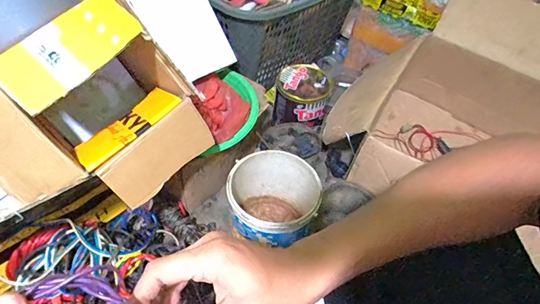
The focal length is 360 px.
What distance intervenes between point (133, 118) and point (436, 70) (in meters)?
0.749

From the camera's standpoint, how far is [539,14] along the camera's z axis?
837mm

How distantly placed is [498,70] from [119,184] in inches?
33.96

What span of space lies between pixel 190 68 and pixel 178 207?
31.7 cm

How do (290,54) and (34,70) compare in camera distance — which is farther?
(290,54)

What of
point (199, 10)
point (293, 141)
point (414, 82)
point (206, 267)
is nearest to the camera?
point (206, 267)

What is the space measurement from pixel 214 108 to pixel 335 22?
0.519 meters

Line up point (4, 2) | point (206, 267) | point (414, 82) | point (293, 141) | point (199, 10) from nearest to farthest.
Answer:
point (206, 267) < point (4, 2) < point (199, 10) < point (293, 141) < point (414, 82)

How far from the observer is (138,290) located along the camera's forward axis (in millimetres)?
235

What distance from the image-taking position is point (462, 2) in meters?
0.926

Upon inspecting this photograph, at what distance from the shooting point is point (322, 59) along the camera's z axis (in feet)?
3.886

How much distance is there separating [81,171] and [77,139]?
20.5cm

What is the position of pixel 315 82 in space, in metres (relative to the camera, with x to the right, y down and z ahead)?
(0.120, -0.186, 0.989)

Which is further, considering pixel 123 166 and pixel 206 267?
pixel 123 166

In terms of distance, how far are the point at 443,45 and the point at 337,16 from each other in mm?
343

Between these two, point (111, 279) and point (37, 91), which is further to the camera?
point (111, 279)

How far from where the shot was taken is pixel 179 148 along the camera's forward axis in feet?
2.023

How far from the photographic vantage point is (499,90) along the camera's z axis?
929 mm

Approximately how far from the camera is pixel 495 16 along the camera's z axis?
88.7 cm

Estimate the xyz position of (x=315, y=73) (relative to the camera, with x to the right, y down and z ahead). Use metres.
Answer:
(0.121, -0.211, 1.002)

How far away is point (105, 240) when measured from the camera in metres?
0.676

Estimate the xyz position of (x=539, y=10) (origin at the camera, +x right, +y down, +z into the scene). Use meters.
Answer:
(0.586, -0.307, 0.845)

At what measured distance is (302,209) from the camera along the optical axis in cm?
84.7
